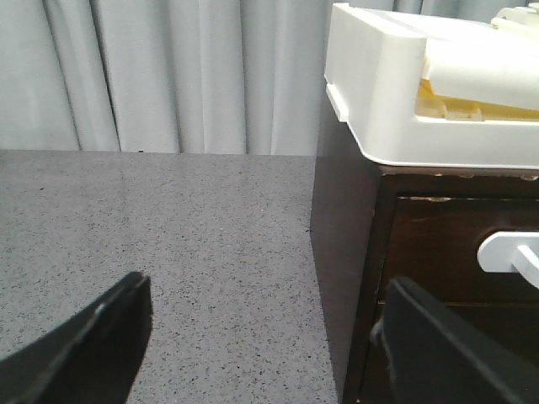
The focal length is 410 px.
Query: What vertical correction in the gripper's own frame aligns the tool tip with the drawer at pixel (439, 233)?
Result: Down 0.044 meters.
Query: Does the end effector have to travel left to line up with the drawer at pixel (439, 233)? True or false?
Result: False.
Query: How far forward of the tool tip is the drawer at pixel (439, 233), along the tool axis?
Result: 0.128 meters.
